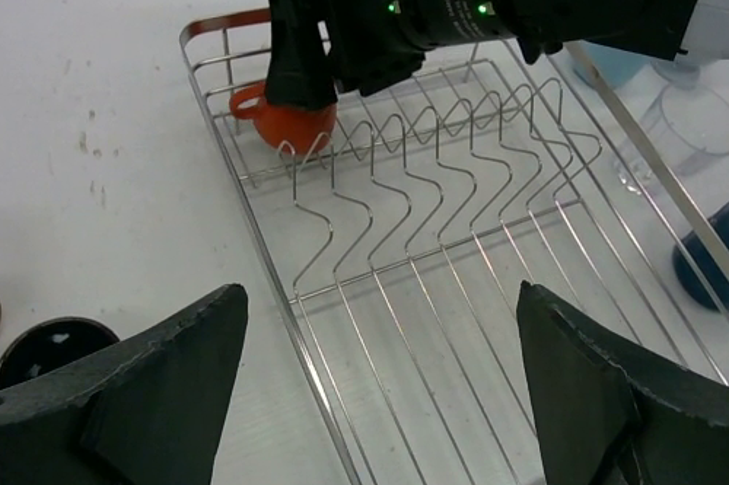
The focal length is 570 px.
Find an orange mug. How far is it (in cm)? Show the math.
Position in the image: (280, 118)
Opposite edges: (229, 103), (330, 137)
Apparent span = √((330 − 229)² + (137 − 103)²) = 107 px
True span ≈ 8.0 cm
Depth = focal length × true span / apparent span = 570 × 8.0 / 107 = 42.6 cm
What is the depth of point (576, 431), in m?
0.102
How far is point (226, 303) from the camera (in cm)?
13.2
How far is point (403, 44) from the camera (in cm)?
32.8
